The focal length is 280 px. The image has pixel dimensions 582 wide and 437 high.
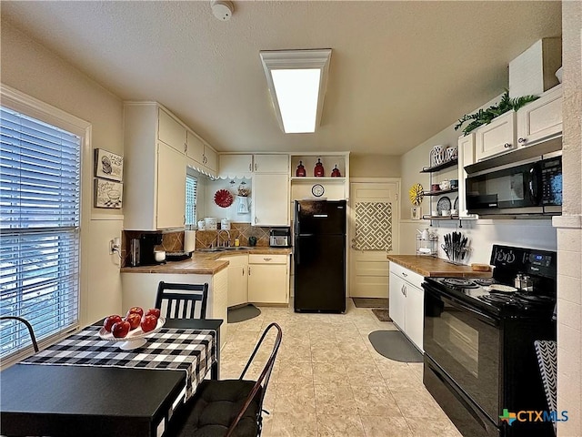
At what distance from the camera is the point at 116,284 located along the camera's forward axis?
2.56 metres

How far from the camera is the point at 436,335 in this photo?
7.00 ft

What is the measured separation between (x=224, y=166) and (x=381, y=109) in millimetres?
2784

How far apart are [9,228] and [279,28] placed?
194 centimetres

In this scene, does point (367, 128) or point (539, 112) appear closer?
point (539, 112)

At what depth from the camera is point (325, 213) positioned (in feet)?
13.4

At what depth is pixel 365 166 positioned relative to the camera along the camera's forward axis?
4.86 m

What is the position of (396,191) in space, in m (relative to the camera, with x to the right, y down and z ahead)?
(1.82, -0.47, 4.84)

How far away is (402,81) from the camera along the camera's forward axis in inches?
87.0

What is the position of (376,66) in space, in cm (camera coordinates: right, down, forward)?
(60, -108, 198)

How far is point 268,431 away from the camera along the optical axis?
177 centimetres

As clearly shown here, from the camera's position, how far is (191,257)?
3.39 m

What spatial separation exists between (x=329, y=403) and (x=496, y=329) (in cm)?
126

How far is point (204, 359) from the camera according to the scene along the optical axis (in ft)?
4.70

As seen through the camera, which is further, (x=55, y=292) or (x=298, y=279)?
(x=298, y=279)

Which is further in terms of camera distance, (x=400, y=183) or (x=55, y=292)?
(x=400, y=183)

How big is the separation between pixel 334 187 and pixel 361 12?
339 centimetres

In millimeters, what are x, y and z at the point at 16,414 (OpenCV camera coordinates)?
(-914, 653, 930)

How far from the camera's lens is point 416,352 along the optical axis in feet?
9.45

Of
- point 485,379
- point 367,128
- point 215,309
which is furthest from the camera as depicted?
point 367,128

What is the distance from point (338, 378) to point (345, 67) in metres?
2.49

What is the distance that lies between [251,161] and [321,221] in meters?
1.58

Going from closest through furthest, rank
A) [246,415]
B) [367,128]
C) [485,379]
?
[246,415], [485,379], [367,128]
